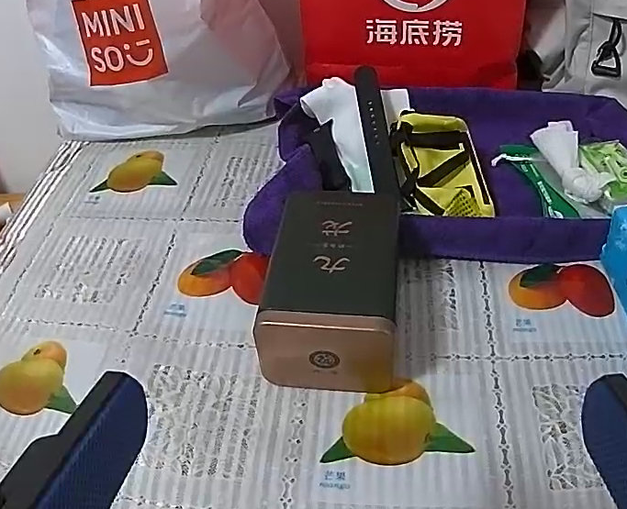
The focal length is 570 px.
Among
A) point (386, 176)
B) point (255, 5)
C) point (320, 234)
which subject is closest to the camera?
point (320, 234)

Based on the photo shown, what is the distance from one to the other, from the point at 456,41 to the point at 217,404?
1.342ft

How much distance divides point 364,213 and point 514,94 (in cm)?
27.5

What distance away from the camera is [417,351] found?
362 millimetres

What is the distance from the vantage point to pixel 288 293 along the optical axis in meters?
0.322

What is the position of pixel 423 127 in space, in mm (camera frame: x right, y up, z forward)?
(90, 104, 448)

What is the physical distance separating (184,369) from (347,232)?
13.9cm

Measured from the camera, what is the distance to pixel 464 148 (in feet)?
1.501

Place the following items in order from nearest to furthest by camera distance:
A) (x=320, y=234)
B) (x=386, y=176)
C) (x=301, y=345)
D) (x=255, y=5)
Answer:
(x=301, y=345) → (x=320, y=234) → (x=386, y=176) → (x=255, y=5)

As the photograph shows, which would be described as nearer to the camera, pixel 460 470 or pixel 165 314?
pixel 460 470

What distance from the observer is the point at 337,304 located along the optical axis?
0.312m

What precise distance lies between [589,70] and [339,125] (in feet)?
0.938

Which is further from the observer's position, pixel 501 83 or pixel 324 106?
pixel 501 83

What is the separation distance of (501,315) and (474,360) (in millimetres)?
45

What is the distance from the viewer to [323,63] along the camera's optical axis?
1.841ft

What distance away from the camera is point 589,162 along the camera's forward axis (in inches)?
17.57

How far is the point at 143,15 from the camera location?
44.1 centimetres

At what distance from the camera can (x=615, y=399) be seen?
9.5 centimetres

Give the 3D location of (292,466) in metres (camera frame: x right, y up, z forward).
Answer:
(-0.014, -0.120, 0.305)

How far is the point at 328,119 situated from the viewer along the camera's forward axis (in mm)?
473

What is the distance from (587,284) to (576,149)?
128 millimetres

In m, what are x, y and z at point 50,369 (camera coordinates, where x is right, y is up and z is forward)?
(-0.185, -0.081, 0.360)

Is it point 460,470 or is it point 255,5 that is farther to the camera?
point 255,5
